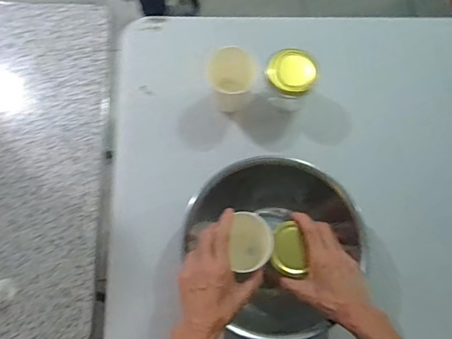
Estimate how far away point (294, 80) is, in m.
0.615
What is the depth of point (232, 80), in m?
0.613
